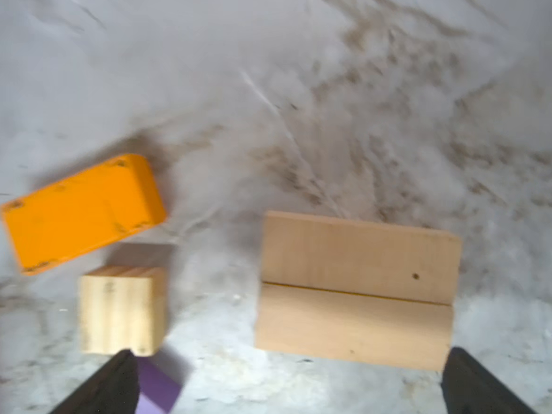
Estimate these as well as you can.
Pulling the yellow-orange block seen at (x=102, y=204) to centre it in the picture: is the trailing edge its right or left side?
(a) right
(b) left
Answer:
(b) left
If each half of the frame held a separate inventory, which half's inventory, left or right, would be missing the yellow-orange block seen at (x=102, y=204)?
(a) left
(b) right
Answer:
(b) right
